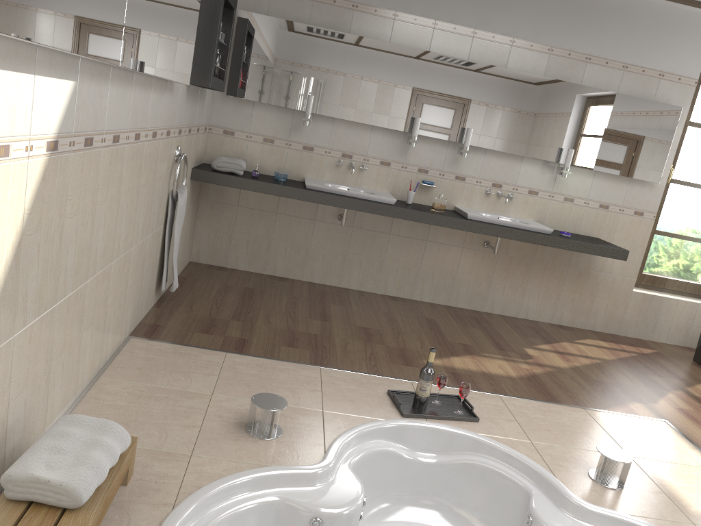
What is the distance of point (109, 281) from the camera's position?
260cm

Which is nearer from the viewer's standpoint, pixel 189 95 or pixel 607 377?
pixel 189 95

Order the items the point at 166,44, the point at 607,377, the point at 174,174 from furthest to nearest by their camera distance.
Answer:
1. the point at 607,377
2. the point at 174,174
3. the point at 166,44

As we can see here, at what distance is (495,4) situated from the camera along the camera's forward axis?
4.49 m

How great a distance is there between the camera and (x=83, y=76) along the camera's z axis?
191 centimetres

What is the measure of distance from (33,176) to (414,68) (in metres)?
3.33

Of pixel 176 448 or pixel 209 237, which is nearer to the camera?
pixel 176 448

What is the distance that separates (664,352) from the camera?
194 inches

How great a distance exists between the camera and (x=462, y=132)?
15.1 ft

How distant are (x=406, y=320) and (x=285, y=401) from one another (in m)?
2.01

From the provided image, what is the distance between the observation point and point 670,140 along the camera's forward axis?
4.73m

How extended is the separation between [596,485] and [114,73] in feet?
8.30

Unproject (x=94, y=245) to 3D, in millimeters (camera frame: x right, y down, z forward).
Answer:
(-975, -66, 2308)

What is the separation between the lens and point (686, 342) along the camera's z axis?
17.2ft

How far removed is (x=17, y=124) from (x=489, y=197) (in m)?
3.83

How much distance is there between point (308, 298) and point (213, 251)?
36.0 inches

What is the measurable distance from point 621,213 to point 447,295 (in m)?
1.56

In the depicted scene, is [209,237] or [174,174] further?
[209,237]

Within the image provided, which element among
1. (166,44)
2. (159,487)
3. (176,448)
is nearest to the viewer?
(159,487)

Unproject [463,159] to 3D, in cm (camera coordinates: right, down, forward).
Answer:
(88, -81, 474)

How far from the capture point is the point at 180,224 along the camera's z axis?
3.68 metres

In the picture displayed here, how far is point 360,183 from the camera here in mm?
4725

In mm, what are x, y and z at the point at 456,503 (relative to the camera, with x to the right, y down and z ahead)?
(483, 1096, 2772)
